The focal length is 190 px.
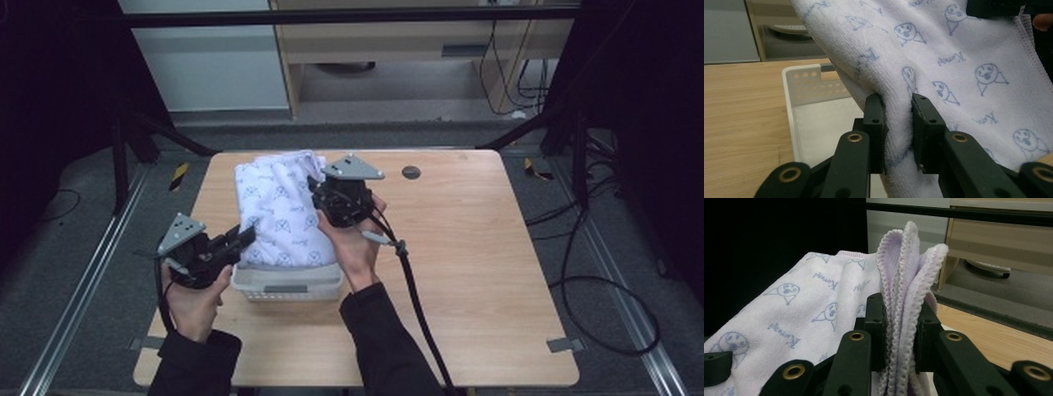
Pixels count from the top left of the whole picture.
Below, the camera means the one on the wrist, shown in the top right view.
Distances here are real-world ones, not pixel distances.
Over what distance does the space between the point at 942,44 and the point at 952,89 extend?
0.141ft

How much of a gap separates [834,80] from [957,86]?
0.26 m

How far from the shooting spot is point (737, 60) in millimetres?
1201

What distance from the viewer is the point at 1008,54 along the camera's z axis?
0.17m

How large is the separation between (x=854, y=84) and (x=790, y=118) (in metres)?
0.16

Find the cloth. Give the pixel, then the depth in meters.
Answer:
(933, 60), 0.155 meters

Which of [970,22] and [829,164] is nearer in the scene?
[829,164]

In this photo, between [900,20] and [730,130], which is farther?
[730,130]

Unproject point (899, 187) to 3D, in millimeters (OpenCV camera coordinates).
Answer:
(10, 41, 86)

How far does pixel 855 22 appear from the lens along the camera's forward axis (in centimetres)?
10.2

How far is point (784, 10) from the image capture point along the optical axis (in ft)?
3.90

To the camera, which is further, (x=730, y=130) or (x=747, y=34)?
(x=747, y=34)

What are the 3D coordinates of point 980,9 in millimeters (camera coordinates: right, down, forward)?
(87, -77, 157)

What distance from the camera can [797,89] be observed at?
33.6 cm

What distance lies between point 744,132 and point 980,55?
350 millimetres

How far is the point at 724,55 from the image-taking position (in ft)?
3.76

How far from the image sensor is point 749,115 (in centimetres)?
32.4

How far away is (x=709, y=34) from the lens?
104.4cm
